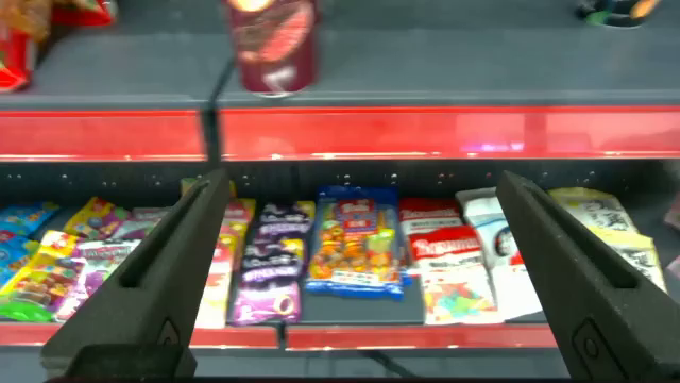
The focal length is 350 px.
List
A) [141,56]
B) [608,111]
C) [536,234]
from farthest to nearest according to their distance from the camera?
1. [141,56]
2. [608,111]
3. [536,234]

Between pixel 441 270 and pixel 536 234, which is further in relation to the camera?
pixel 441 270

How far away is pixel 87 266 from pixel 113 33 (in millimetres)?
446

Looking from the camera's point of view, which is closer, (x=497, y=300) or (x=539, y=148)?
(x=539, y=148)

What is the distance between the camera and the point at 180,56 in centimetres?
32.3

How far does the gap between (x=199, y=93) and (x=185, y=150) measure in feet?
0.156

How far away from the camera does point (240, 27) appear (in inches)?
9.29

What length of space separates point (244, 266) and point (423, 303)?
1.032ft

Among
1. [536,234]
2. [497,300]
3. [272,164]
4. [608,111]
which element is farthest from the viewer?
[272,164]

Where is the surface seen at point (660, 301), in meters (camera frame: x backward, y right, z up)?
(-0.075, 0.069, -0.022)

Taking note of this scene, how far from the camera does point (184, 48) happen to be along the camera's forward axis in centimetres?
33.6

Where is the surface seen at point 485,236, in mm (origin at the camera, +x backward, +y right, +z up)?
(-614, 256, -66)

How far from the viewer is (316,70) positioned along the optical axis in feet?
0.914

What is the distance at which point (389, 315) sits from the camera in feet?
1.839

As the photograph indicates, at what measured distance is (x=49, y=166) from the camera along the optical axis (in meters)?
0.703

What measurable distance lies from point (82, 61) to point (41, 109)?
0.075 metres

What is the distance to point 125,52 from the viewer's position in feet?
1.087

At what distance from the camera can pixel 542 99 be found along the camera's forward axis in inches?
10.34

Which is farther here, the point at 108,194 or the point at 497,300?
the point at 108,194

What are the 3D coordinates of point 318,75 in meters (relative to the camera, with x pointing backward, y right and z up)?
(-0.292, -0.018, 0.104)

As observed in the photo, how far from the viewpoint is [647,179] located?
720mm

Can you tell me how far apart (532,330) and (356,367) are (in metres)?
0.465

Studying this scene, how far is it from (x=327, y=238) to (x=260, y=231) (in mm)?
136
